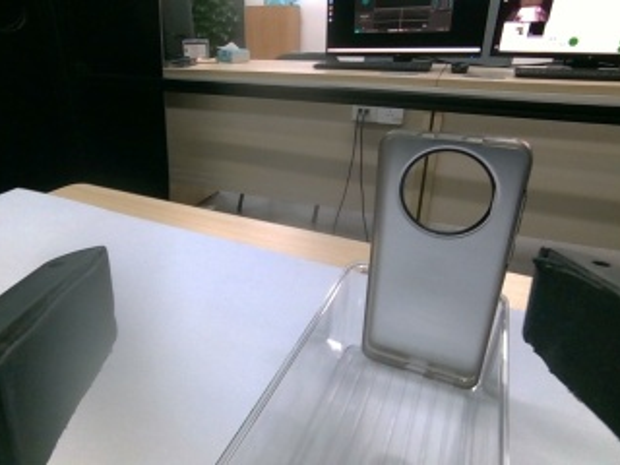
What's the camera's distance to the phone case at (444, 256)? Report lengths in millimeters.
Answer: Roughly 262 mm.
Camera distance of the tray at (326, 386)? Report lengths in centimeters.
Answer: Roughly 28.2 cm.
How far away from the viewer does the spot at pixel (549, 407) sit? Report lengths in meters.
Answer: Roughly 0.279 m.
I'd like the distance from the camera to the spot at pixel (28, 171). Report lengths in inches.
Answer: Roughly 52.7 in.
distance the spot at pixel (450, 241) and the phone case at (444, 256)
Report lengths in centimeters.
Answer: Roughly 1.1 cm.
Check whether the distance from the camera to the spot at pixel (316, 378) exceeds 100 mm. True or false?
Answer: True.
